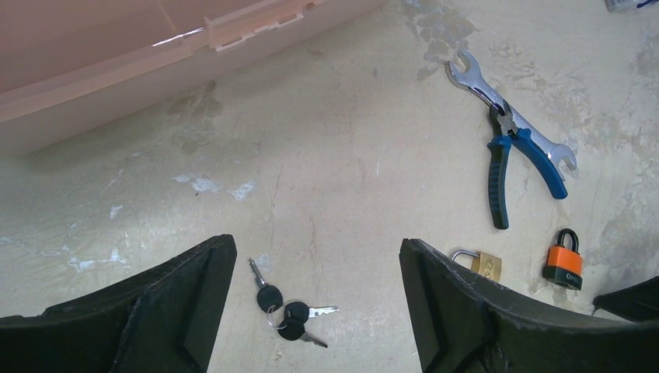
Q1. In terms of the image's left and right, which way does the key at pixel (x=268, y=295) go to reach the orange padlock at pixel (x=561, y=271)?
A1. right

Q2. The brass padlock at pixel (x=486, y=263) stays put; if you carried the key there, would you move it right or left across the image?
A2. right

